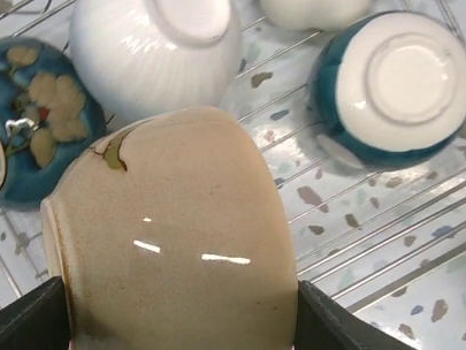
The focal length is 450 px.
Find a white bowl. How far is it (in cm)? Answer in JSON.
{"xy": [160, 32], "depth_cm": 25.6}
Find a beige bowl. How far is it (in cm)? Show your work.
Pixel: (178, 225)
Opposite edges: (64, 285), (290, 234)
Apparent span = √((290 - 64)² + (285 - 234)²) = 232 px
Physical span ≈ 7.0 cm
Distance from the camera = focal length × physical span / apparent span = 450 × 7.0 / 232 = 13.6 cm
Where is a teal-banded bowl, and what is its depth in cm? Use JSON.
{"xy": [396, 86], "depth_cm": 28.5}
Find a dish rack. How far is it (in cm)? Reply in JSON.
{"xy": [430, 218], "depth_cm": 37.6}
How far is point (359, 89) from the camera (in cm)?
28.9
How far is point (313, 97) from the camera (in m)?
0.322
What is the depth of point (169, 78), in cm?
27.0
